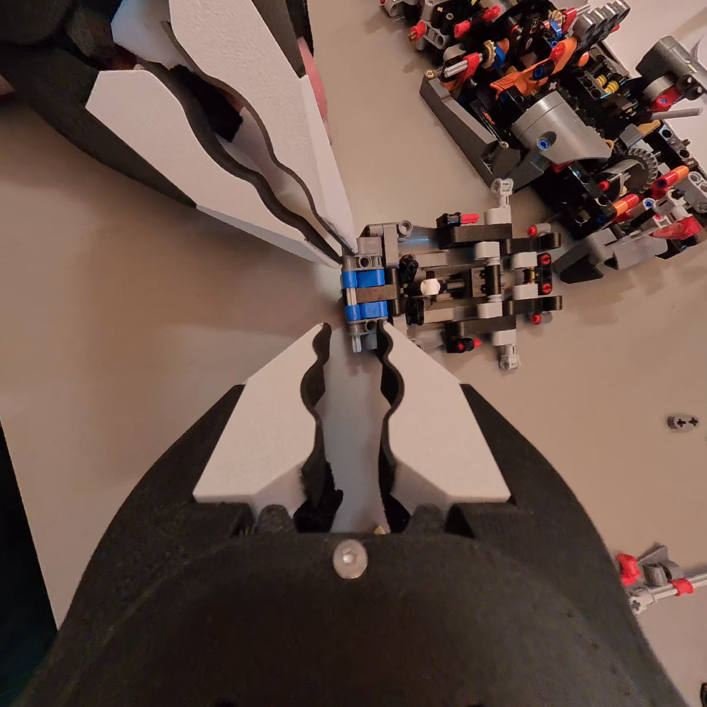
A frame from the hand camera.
The beige table located at [153, 306] is how far from the camera? Measure in centimetres.
Answer:
17.3
Find the depth of the surface at [624, 536]. Measure in centimetres.
Answer:
16.0
Between the surface at [391, 528] and the surface at [602, 649], which is further from where the shot was taken?
Answer:
surface at [391, 528]
Who's farther from the camera here, the surface at [645, 268] or the surface at [70, 103]?
Answer:
surface at [645, 268]
I'm trying to figure out if the surface at [173, 462] or the surface at [145, 605] is closer to the camera. Which?
Answer:
surface at [145, 605]
